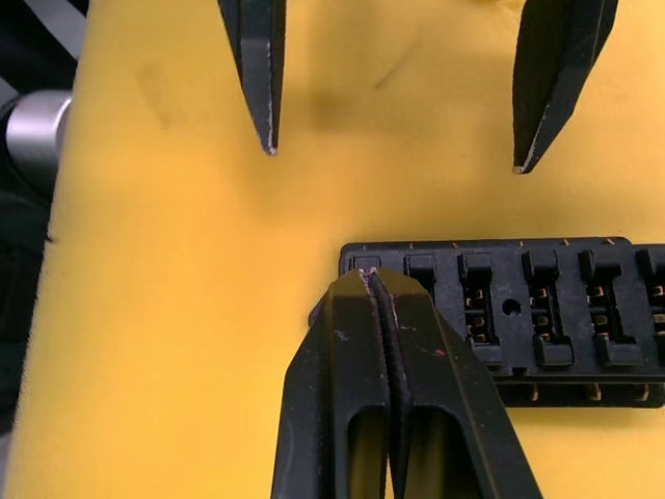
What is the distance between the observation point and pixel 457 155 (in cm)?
14.8

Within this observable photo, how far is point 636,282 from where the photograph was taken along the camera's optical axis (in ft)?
0.354

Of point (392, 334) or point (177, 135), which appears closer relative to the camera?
point (392, 334)

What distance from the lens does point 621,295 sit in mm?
107

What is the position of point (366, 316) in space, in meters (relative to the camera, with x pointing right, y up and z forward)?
(0.006, -0.012, 0.071)

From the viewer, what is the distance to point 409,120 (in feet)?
0.501

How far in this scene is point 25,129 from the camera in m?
0.287

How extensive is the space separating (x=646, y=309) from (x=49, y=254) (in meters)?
0.186

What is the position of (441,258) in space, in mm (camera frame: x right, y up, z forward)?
(31, -3, 117)

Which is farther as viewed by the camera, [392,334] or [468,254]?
[468,254]

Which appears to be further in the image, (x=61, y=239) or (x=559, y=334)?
(x=61, y=239)

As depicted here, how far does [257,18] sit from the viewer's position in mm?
98

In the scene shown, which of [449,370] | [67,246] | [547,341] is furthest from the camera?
[67,246]

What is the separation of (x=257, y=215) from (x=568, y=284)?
0.317 ft

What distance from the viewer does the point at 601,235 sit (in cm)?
13.8

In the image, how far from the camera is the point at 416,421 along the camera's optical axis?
0.059 metres

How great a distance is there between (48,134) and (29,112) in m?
0.028

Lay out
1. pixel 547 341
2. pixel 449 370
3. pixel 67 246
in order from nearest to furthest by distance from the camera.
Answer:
1. pixel 449 370
2. pixel 547 341
3. pixel 67 246

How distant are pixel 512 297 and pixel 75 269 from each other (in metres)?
0.141

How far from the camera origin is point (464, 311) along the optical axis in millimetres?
112

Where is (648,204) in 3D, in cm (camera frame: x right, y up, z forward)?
(11.1, 1.6, 14.1)

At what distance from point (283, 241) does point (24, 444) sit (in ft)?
0.334

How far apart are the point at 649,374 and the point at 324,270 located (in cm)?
9.2
